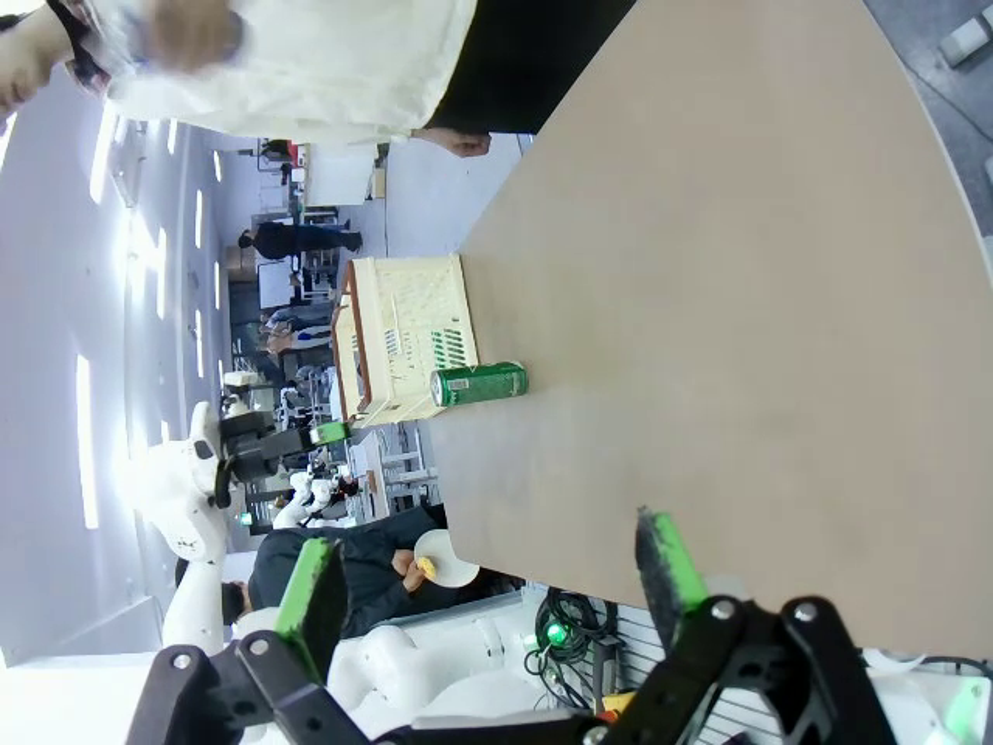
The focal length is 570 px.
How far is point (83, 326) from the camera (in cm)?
246.1
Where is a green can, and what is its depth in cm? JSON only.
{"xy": [456, 387], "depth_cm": 70.7}
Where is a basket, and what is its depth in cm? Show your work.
Pixel: (401, 326)
Edge pixels: (392, 259), (414, 417)
Apparent span = √((414 − 392)² + (417 − 259)²) = 160 px
True span ≈ 25.5 cm
Distance from the camera = focal length × true span ÷ apparent span = 570 × 25.5 ÷ 160 = 90.8 cm
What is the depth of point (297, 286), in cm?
452.3
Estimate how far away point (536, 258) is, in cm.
67.6
